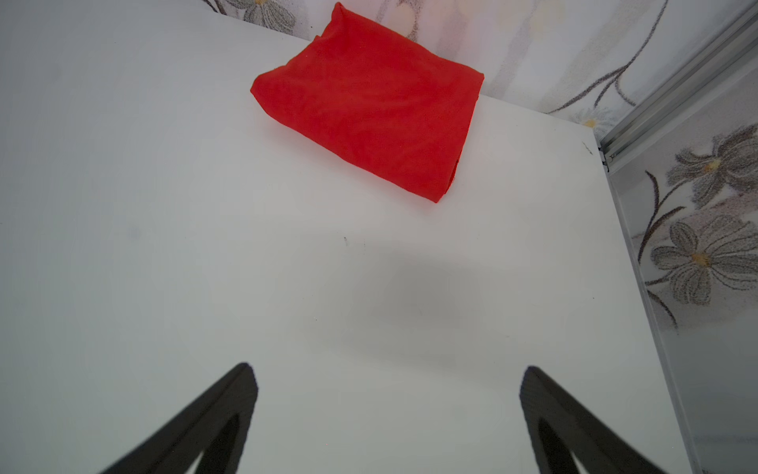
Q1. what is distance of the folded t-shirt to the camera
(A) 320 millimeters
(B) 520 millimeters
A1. (A) 320 millimeters

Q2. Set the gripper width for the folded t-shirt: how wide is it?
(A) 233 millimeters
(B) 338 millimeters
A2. (A) 233 millimeters

